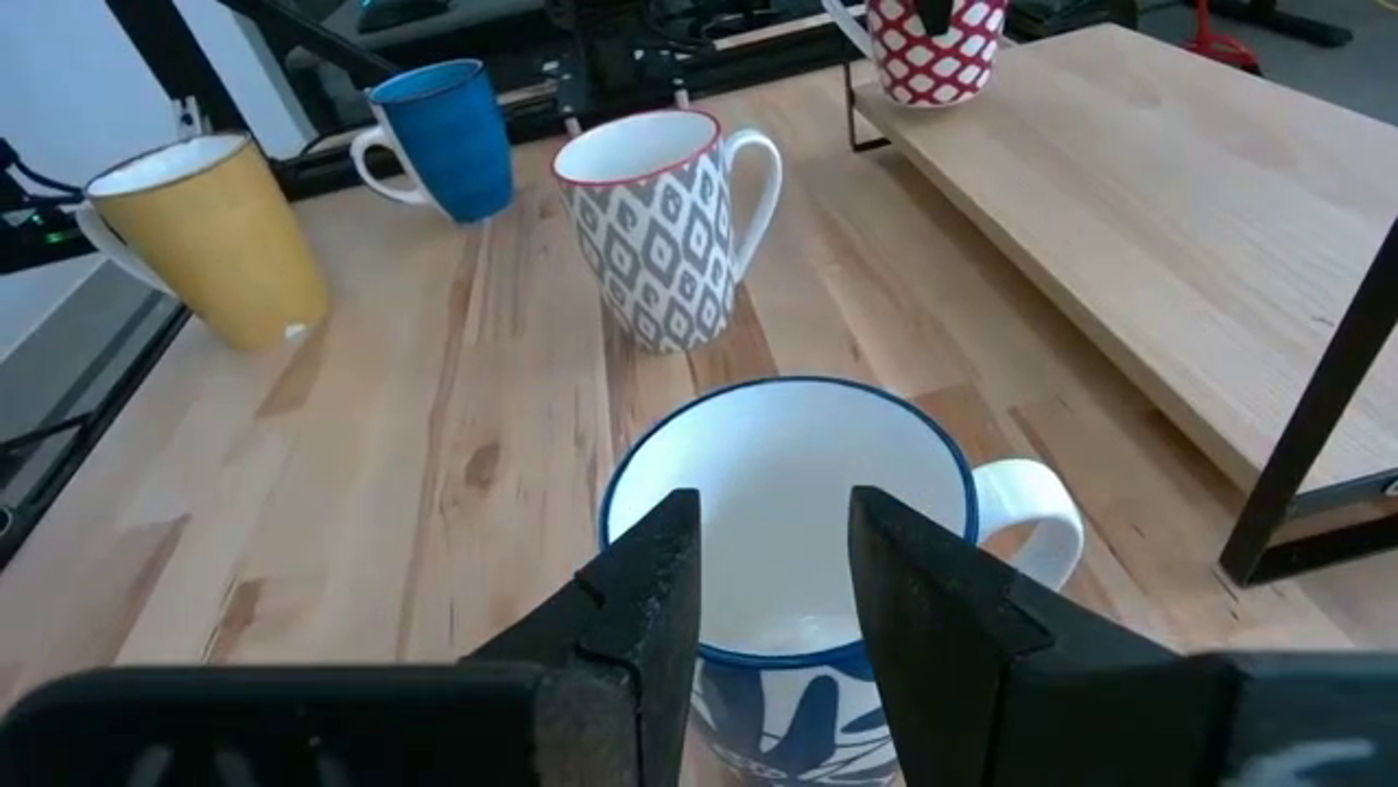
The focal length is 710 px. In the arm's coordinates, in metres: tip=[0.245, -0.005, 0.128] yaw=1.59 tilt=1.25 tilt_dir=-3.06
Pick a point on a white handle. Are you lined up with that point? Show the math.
White handle: pixel (1021, 492)
Going straight down, the gripper lands at: (809, 665)
Offset right in the picture ≈ 0.053 m
Offset up in the picture ≈ 0.039 m
Picture right, in the arm's axes = (cos(yaw), sin(yaw)) = (cos(1.59), sin(1.59)) = (-0.019, 1.000)
Picture up, in the arm's axes = (-sin(yaw), cos(yaw)) = (-1.000, -0.019)
Move = offset right * picture right + offset up * picture up = 0.053 * (-0.019, 1.000) + 0.039 * (-1.000, -0.019) = (-0.040, 0.052) m
New position = tip + move = (0.245, -0.005) + (-0.040, 0.052) = (0.205, 0.047) m
Length of the move = sqrt((-0.040)^2 + 0.052^2) = 0.066 m
Lined up (within 0.02 m)? 0.066 >= 0.02, so no
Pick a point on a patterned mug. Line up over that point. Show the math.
Patterned mug: pixel (783, 440)
Going straight down, the gripper lands at: (809, 665)
Offset right in the picture ≈ 0.000 m
Offset up in the picture ≈ 0.068 m
Picture right, in the arm's axes = (cos(yaw), sin(yaw)) = (cos(1.59), sin(1.59)) = (-0.019, 1.000)
Picture up, in the arm's axes = (-sin(yaw), cos(yaw)) = (-1.000, -0.019)
Move = offset right * picture right + offset up * picture up = 0.000 * (-0.019, 1.000) + 0.068 * (-1.000, -0.019) = (-0.068, -0.001) m
New position = tip + move = (0.245, -0.005) + (-0.068, -0.001) = (0.177, -0.006) m
Length of the move = sqrt((-0.068)^2 + (-0.001)^2) = 0.068 m
Lined up before moving (within 0.02 m)? 0.068 >= 0.02, so no
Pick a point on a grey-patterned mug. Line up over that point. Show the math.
Grey-patterned mug: pixel (652, 215)
Going straight down, the gripper lands at: (809, 665)
Offset right in the picture ≈ -0.048 m
Offset up in the picture ≈ 0.230 m
Picture right, in the arm's axes = (cos(yaw), sin(yaw)) = (cos(1.59), sin(1.59)) = (-0.019, 1.000)
Picture up, in the arm's axes = (-sin(yaw), cos(yaw)) = (-1.000, -0.019)
Move = offset right * picture right + offset up * picture up = -0.048 * (-0.019, 1.000) + 0.230 * (-1.000, -0.019) = (-0.229, -0.052) m
New position = tip + move = (0.245, -0.005) + (-0.229, -0.052) = (0.016, -0.057) m
Length of the move = sqrt((-0.229)^2 + (-0.052)^2) = 0.235 m
Lined up before moving (within 0.02 m)? 0.235 >= 0.02, so no
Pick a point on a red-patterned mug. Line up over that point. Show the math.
Red-patterned mug: pixel (929, 40)
Going straight down, the gripper lands at: (809, 665)
Offset right in the picture ≈ 0.109 m
Offset up in the picture ≈ 0.368 m
Picture right, in the arm's axes = (cos(yaw), sin(yaw)) = (cos(1.59), sin(1.59)) = (-0.019, 1.000)
Picture up, in the arm's axes = (-sin(yaw), cos(yaw)) = (-1.000, -0.019)
Move = offset right * picture right + offset up * picture up = 0.109 * (-0.019, 1.000) + 0.368 * (-1.000, -0.019) = (-0.370, 0.102) m
New position = tip + move = (0.245, -0.005) + (-0.370, 0.102) = (-0.125, 0.097) m
Length of the move = sqrt((-0.370)^2 + 0.102^2) = 0.384 m
Lined up before moving (within 0.02 m)? 0.384 >= 0.02, so no
